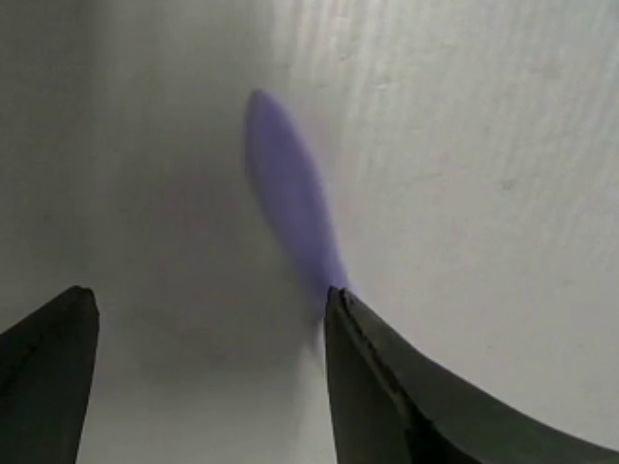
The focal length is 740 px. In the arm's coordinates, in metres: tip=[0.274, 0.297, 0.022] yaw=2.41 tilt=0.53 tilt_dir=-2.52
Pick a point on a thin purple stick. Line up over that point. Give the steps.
Thin purple stick: pixel (286, 185)
Spot straight below the gripper: (205, 287)
Gap right in the picture ≈ 0.017 m
Gap up in the picture ≈ 0.022 m
Picture right, in the arm's axes = (cos(yaw), sin(yaw)) = (cos(2.41), sin(2.41)) = (-0.744, 0.668)
Picture up, in the arm's axes = (-sin(yaw), cos(yaw)) = (-0.668, -0.744)
Move = gap right × picture right + gap up × picture up = 0.017 × (-0.744, 0.668) + 0.022 × (-0.668, -0.744) = (-0.027, -0.005) m
New position = tip + move = (0.274, 0.297) + (-0.027, -0.005) = (0.247, 0.292) m
Length of the move = √((-0.027)² + (-0.005)²) = 0.027 m
Lined up to begin with (within 0.02 m)? 0.027 ≥ 0.02, so no
